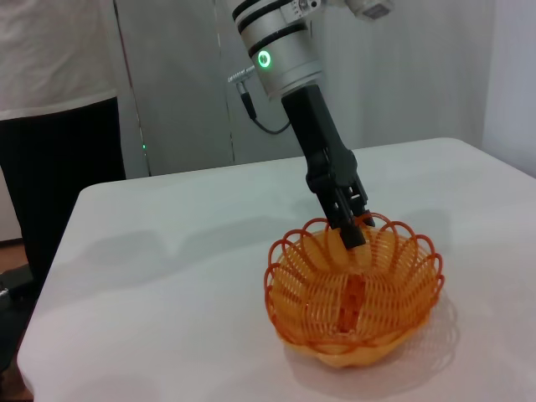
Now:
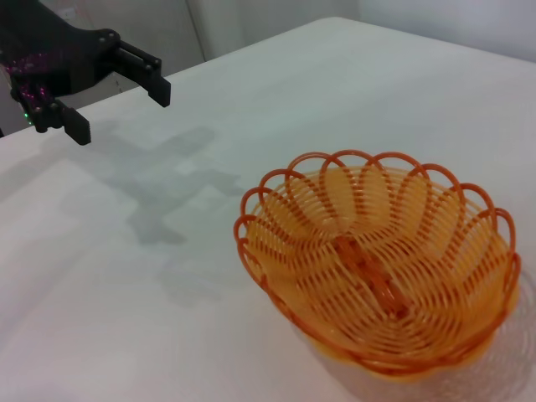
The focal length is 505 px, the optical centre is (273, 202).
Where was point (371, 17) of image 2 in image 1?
[493, 147]
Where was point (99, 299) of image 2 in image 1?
[172, 371]
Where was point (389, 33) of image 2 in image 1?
[508, 169]
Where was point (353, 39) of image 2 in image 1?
[469, 166]
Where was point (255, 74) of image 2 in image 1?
[364, 177]
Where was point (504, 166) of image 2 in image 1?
out of view
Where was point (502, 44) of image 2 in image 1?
out of view
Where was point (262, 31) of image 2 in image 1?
[377, 126]
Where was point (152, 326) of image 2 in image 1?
out of view
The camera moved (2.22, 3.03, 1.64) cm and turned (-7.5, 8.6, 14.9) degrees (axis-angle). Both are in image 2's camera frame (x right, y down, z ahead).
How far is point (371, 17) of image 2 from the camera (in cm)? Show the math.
Same point in image 1: (493, 147)
Lens distortion: small
Without the rotation = (493, 147) rotated by (7.5, -8.6, -14.9) degrees = (384, 39)
Parallax in y = 39 - 17 = 22 px
Pixels from centre = 39 - 202 = -163 px
Depth = (focal length × move down - pixels from centre × move ahead) / parallax = (505 × 3.03 - (-163) × 1.64) / 22 = (1530.15 - (-267.32)) / 22 = 1797.47 / 22 = 81.7 cm
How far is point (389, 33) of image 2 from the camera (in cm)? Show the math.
Same point in image 1: (508, 169)
Lens distortion: small
Without the rotation = (508, 169) rotated by (7.5, -8.6, -14.9) degrees = (402, 57)
Parallax in y = 57 - 33 = 24 px
Pixels from centre = 57 - 202 = -145 px
Depth = (focal length × move down - pixels from centre × move ahead) / parallax = (505 × 3.03 - (-145) × 1.64) / 24 = (1530.15 - (-237.8)) / 24 = 1767.95 / 24 = 73.7 cm
